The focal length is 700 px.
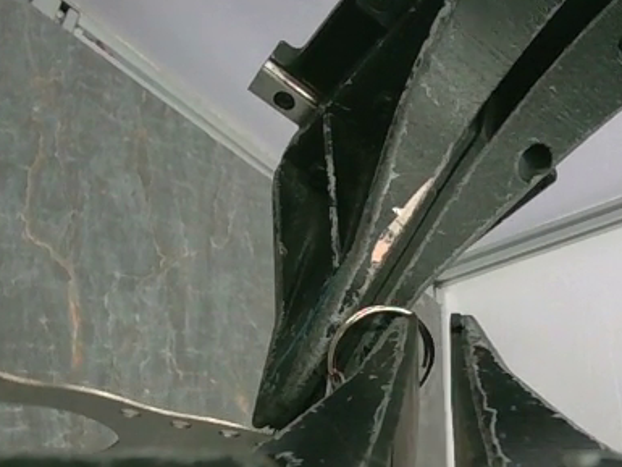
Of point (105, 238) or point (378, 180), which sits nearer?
point (378, 180)

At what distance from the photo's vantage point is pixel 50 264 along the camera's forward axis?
0.577m

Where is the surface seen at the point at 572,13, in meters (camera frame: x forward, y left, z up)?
(0.146, -0.057, 0.048)

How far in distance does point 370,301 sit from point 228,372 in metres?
0.552

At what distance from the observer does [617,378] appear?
2.723 feet

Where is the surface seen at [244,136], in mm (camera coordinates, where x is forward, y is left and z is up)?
(830, 71, 110)

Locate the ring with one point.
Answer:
[374, 309]

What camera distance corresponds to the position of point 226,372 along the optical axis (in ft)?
2.205

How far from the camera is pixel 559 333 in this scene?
36.13 inches

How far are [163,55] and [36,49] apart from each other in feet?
0.526

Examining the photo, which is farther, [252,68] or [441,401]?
[441,401]

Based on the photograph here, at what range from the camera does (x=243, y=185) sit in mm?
784

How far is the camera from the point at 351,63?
19.1 cm

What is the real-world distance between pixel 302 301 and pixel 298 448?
86mm

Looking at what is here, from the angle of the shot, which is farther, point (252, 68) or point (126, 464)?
point (252, 68)

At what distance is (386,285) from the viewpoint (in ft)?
0.487

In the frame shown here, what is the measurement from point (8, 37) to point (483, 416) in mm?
620

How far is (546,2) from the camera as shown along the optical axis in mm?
138
